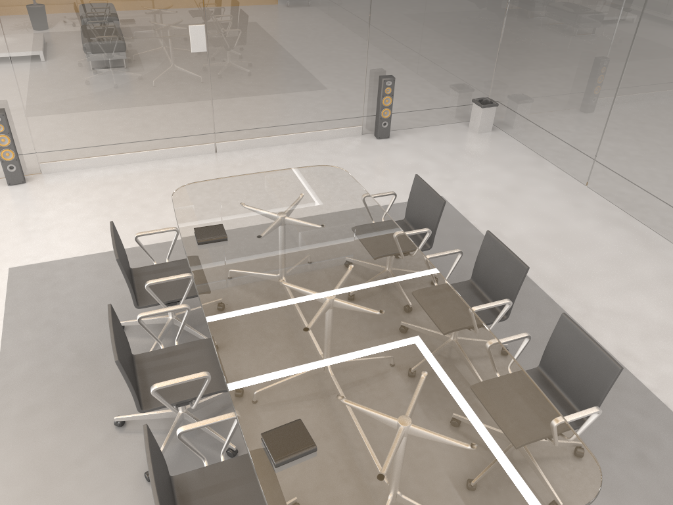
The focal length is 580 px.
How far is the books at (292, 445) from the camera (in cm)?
238.3
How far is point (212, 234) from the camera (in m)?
3.60
